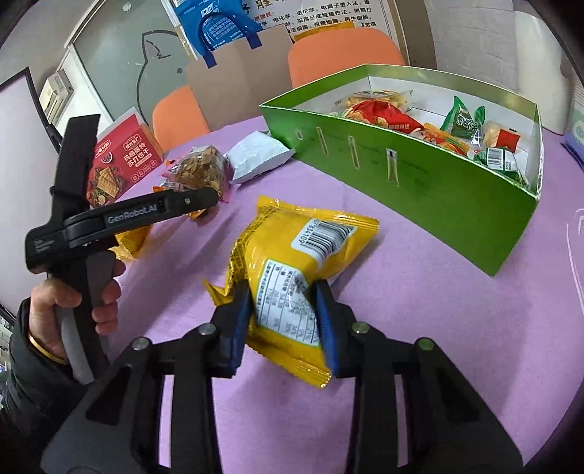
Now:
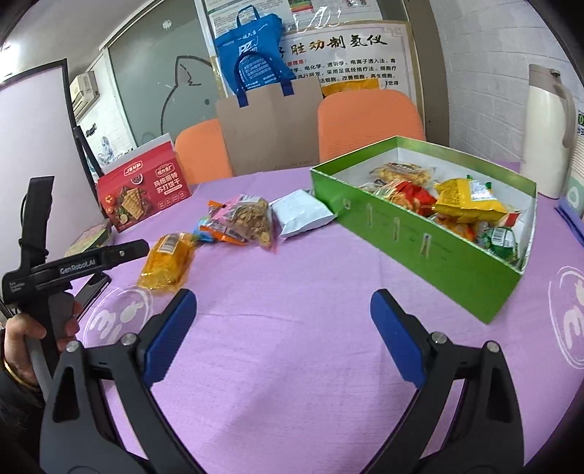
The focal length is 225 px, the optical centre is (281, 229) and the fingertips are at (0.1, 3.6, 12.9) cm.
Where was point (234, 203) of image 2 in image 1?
[183, 156]
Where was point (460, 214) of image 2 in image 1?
[444, 135]
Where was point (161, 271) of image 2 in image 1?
[122, 242]
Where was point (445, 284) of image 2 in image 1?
[428, 220]
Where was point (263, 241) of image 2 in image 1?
[215, 191]
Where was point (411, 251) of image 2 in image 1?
[379, 179]
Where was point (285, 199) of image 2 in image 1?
[240, 143]
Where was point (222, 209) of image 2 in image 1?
[170, 164]
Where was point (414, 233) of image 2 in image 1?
[375, 153]
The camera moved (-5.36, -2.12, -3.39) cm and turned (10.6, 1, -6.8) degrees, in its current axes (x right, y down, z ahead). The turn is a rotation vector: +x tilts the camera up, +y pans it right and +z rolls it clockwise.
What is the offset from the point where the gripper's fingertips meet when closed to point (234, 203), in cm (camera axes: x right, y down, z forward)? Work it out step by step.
In image 1: (183, 156)
Lens distortion: too large to triangulate
Estimated depth ≈ 29.2 cm
Right of the camera = (x − centre x) × depth / focal length = (234 − 281) × 29.2 / 225 = -6.1 cm
Down from the camera = (y − centre y) × depth / focal length = (203 − 229) × 29.2 / 225 = -3.4 cm
Offset = (right, down, depth) − fingertips = (-6.1, -3.4, 29.2) − (0.1, 3.6, 12.9) = (-6.2, -7.0, 16.3) cm
Between the fingers? no
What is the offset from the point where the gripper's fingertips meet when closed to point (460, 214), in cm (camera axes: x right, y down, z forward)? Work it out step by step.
In image 1: (444, 135)
Lens distortion: too large to triangulate
Estimated depth ≈ 18.0 cm
Right of the camera ≈ 18.7 cm
Down from the camera ≈ -1.6 cm
Offset = (right, down, depth) − fingertips = (18.7, -1.6, 18.0) − (0.1, 3.6, 12.9) = (18.6, -5.2, 5.1) cm
Between the fingers? no
